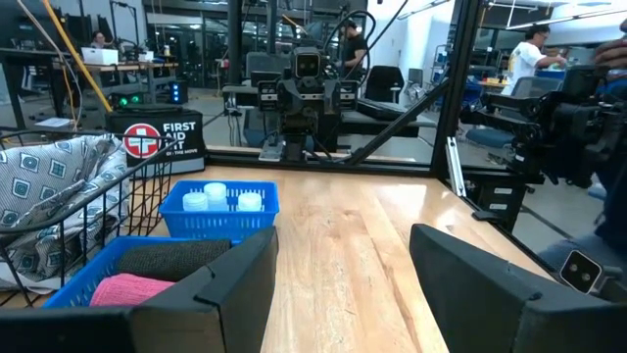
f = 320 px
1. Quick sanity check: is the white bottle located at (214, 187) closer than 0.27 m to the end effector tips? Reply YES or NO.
NO
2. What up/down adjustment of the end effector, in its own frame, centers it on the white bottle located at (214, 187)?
11.0 cm down
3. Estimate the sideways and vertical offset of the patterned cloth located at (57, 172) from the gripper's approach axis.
29.9 cm to the left, 5.6 cm down
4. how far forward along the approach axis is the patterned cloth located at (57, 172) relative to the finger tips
23.4 cm
